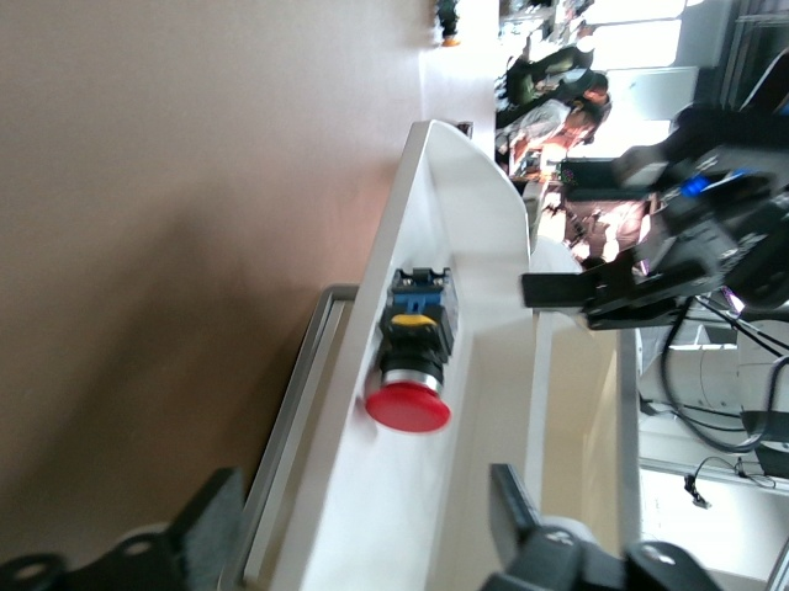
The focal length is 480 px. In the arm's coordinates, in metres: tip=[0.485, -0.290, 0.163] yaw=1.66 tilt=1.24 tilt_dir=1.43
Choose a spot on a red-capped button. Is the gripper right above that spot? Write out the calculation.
Red-capped button: at (409, 406)
Spot straight below the gripper: (22, 403)
Gap right in the picture ≈ 0.054 m
Gap up in the picture ≈ -0.001 m
Picture right, in the arm's axes = (cos(yaw), sin(yaw)) = (cos(1.66), sin(1.66)) = (-0.089, 0.996)
Picture up, in the arm's axes = (-sin(yaw), cos(yaw)) = (-0.996, -0.089)
Move = gap right × picture right + gap up × picture up = 0.054 × (-0.089, 0.996) + (-0.001) × (-0.996, -0.089) = (-0.004, 0.054) m
Goal = tip + move = (0.485, -0.290) + (-0.004, 0.054) = (0.481, -0.236) m
Distance to move = √((-0.004)² + 0.054²) = 0.054 m
Lined up (within 0.02 m)? 0.054 ≥ 0.02, so no
